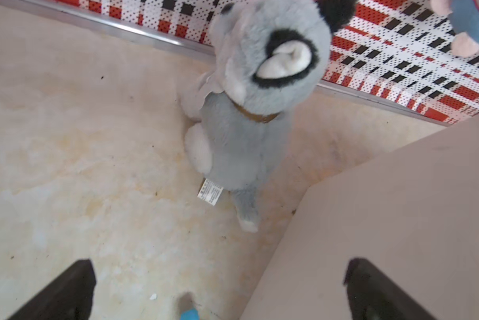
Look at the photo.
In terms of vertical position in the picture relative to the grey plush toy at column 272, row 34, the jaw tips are further down.
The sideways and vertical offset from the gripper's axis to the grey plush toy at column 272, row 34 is 42 mm right and 50 mm up.
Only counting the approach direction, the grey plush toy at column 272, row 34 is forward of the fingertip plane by 157 mm.
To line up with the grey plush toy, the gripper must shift right.
